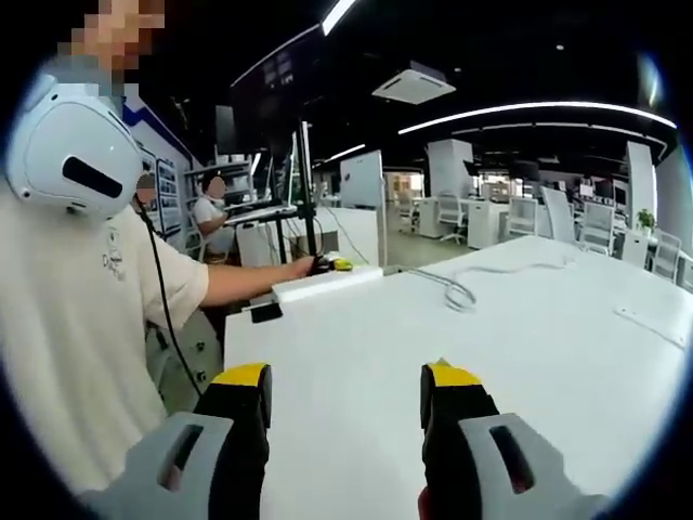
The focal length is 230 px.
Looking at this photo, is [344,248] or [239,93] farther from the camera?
[344,248]

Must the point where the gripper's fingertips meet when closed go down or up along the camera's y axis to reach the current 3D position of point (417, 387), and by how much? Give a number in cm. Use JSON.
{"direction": "down", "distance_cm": 6.4}

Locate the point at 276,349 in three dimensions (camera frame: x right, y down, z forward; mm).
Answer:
(-87, 108, 262)

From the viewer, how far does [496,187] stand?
3814 millimetres

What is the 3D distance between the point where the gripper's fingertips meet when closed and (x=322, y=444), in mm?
92

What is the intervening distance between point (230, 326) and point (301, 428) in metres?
0.221

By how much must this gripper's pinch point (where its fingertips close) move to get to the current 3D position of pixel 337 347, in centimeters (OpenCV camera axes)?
(-2.2, 4.6, 13.6)

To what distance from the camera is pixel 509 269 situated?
447 millimetres

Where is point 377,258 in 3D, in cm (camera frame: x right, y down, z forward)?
(29.7, -5.0, 214.3)

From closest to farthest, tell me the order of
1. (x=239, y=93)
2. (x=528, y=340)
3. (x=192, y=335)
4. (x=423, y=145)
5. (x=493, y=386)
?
(x=493, y=386), (x=528, y=340), (x=239, y=93), (x=192, y=335), (x=423, y=145)

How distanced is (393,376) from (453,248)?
3608 mm

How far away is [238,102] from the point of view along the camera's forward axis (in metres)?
0.817

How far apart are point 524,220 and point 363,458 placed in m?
3.598

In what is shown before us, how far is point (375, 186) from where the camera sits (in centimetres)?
228.6

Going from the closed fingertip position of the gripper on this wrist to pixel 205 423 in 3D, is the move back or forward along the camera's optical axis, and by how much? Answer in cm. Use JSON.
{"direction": "back", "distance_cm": 7.6}

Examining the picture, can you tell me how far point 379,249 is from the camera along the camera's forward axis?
234.1 cm

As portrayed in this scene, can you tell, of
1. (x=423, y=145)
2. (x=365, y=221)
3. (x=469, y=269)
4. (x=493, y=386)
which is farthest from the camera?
(x=423, y=145)

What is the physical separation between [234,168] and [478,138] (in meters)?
5.789

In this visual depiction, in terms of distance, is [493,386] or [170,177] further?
[170,177]

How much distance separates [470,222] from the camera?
3.241m

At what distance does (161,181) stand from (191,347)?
2.669 meters

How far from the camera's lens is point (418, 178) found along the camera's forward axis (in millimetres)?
4947

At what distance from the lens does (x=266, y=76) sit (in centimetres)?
67.4

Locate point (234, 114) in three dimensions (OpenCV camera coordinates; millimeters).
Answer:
(-565, -757, 869)

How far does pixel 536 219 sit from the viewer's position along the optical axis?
91.51 inches
